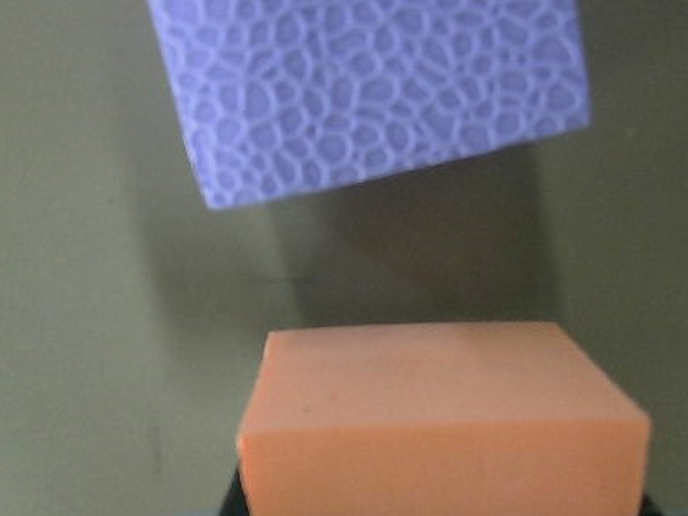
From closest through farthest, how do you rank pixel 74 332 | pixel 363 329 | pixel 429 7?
pixel 429 7, pixel 363 329, pixel 74 332

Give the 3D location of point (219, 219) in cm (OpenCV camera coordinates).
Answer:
(-2.9, -0.9, 18.1)

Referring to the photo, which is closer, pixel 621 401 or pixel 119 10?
pixel 621 401

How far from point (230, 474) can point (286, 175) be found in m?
0.106

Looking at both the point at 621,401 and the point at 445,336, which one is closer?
the point at 621,401

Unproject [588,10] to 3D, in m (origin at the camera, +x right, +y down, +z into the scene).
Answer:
(0.054, -0.055, 0.169)

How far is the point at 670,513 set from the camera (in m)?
0.191

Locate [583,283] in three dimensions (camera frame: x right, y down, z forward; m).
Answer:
(0.057, 0.006, 0.181)

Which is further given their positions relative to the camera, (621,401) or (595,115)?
(595,115)

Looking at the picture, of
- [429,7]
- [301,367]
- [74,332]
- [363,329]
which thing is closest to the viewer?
[429,7]

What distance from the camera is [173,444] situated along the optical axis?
192mm

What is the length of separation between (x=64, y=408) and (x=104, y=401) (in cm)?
1.0

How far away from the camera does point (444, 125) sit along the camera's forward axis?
11.1 cm

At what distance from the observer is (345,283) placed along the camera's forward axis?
0.183 m

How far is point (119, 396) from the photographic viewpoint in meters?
0.190

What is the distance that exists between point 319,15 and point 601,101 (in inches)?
3.49

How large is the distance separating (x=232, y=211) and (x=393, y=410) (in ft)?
0.256

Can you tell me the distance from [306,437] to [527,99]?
0.059 meters

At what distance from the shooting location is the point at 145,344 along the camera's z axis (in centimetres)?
18.7

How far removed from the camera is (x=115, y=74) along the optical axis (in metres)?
0.176

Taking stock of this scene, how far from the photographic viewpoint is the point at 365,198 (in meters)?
0.179

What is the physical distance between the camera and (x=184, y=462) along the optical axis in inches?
7.60

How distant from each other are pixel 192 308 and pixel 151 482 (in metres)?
0.047
